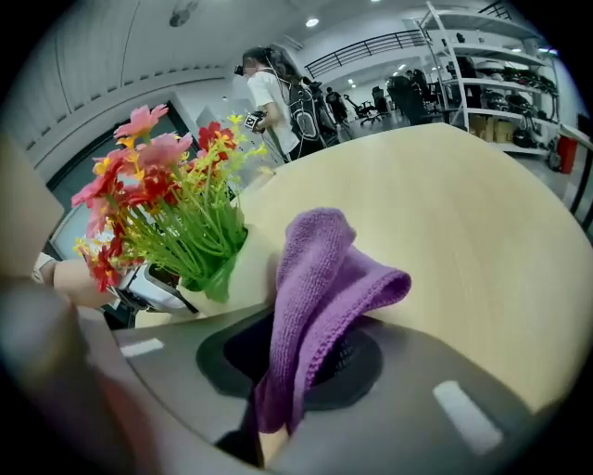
- straight-line distance the surface at x=249, y=138 to the surface at x=196, y=128 (meters): 0.92
- distance between the surface at x=195, y=130 and the surface at x=237, y=110 (meters): 0.77
- the surface at x=196, y=128 distance from lens (meters): 1.66
- the surface at x=249, y=138 distance to camera (meters): 1.90
